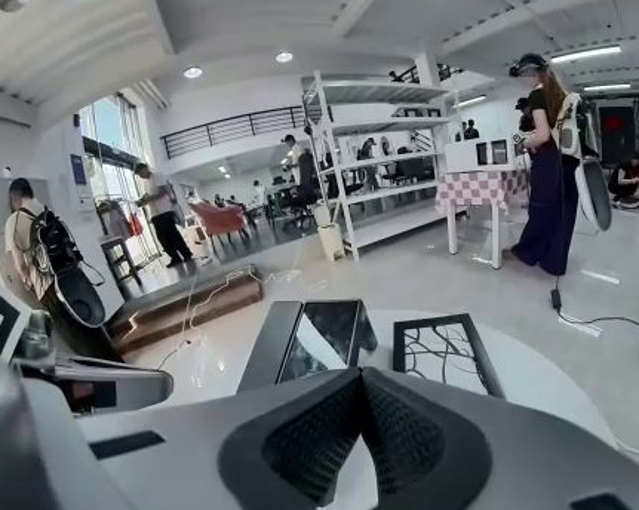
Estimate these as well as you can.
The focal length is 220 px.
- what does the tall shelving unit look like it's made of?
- White-painted metal
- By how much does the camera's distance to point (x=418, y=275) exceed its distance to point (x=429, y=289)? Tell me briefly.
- 24 centimeters.
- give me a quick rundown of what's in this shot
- A gripper is over a round white table holding dark framed items, in a bright open room with shelves, a railing and several people standing or working around.
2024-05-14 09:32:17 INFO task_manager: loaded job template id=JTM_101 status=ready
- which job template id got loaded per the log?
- The loaded job template id is JTM_101.
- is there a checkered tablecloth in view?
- Yes, there's a pink and white checkered one on a table at the right.
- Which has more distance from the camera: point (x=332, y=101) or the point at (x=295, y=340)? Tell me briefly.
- Point (x=332, y=101), I'd say.
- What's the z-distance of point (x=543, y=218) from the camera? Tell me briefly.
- Maybe 110 centimeters.
